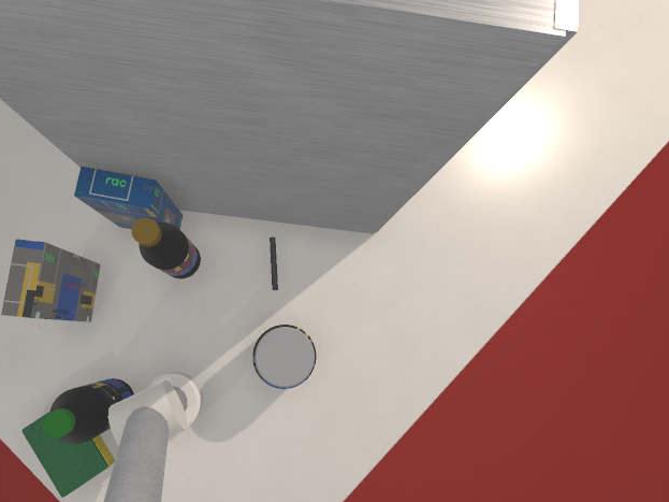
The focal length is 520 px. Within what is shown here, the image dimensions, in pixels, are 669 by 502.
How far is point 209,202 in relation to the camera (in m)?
0.756

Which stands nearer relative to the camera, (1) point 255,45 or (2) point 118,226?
(1) point 255,45

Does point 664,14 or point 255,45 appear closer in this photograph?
point 255,45

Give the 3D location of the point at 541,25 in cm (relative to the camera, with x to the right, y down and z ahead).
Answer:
(11.4, -12.4, 29.3)

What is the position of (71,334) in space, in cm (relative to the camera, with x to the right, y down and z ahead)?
(-39.8, 12.7, 77.7)

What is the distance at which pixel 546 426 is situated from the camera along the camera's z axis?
165.0 centimetres

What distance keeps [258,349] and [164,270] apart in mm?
166

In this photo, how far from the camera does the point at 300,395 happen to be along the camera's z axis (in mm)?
801

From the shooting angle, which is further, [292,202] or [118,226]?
[118,226]

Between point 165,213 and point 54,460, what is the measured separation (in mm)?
379

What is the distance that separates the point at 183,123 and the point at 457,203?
53.5 centimetres

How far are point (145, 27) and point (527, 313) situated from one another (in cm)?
160.1

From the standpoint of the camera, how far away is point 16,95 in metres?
0.444

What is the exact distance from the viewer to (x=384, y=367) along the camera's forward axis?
82.3 centimetres

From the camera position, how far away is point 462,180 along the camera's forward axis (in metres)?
0.887

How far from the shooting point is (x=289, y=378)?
69.0 centimetres

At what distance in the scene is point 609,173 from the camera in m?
0.919
